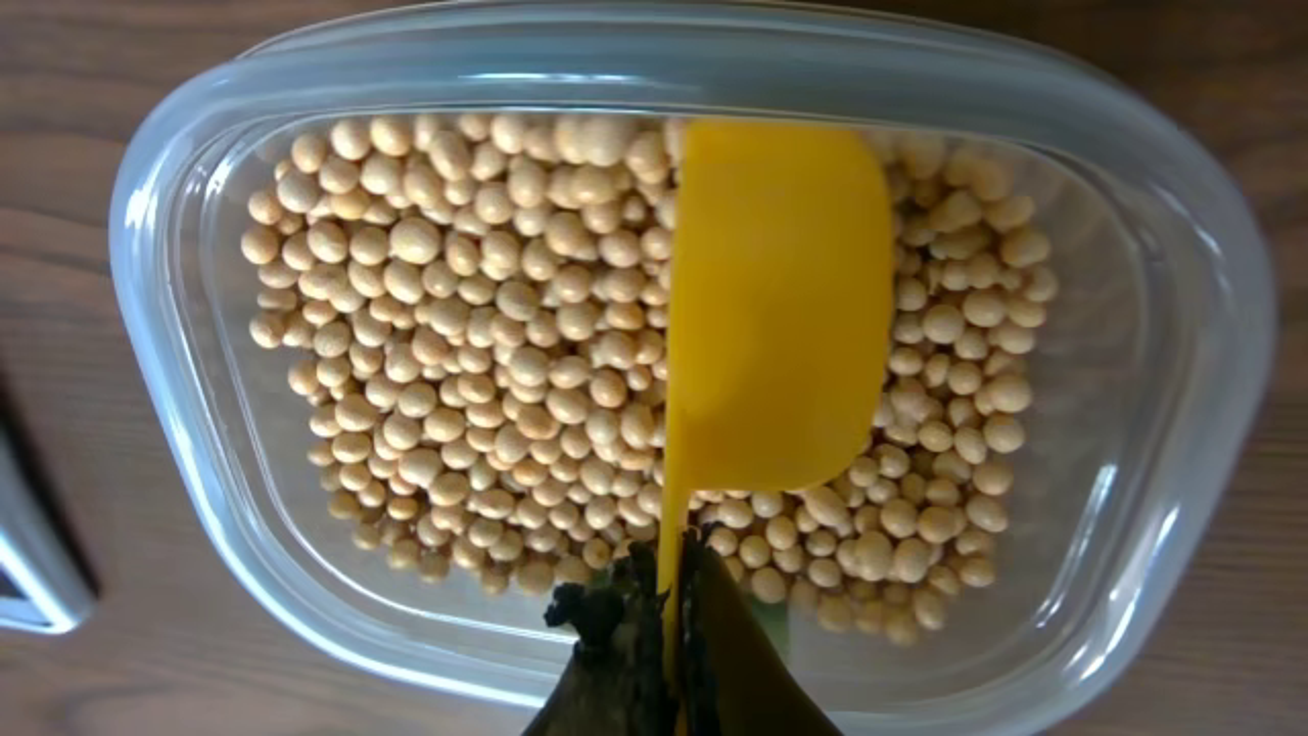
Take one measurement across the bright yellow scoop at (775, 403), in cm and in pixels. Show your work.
True size ≈ 3.2 cm
Edge pixels: (669, 397), (873, 409)
Size in the image = √((873 - 669)² + (409 - 397)²) = 204 px
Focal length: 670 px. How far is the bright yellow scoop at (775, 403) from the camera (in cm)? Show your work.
Depth = focal length · true size / size in the image = 670 · 3.2 / 204 = 10.5 cm
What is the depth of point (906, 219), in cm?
10.2
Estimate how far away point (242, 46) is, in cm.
15.6
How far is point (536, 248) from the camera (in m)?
0.111
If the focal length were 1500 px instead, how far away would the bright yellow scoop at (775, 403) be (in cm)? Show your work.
Depth = focal length · true size / size in the image = 1500 · 3.2 / 204 = 23.5 cm
